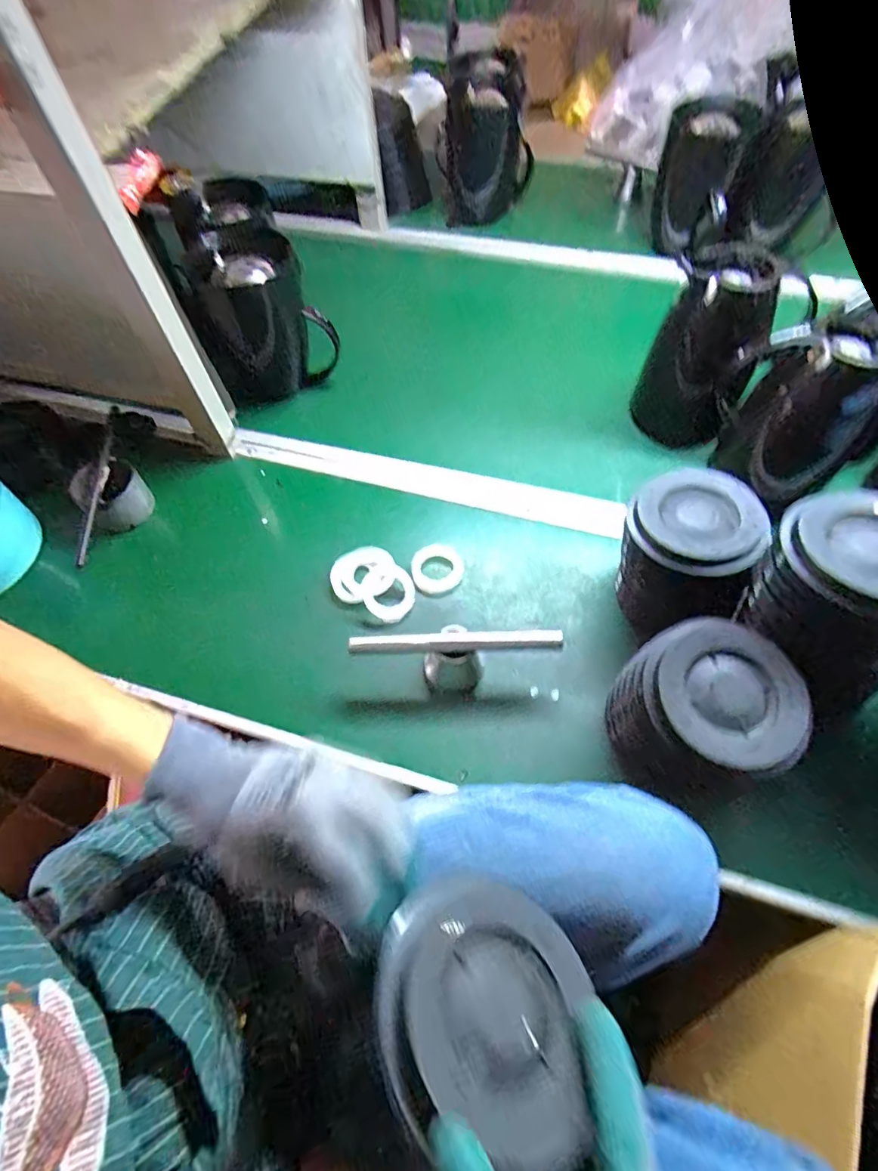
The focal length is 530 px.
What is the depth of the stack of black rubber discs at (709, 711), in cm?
45.8
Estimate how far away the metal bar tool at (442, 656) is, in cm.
52.6
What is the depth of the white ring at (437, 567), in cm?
60.6
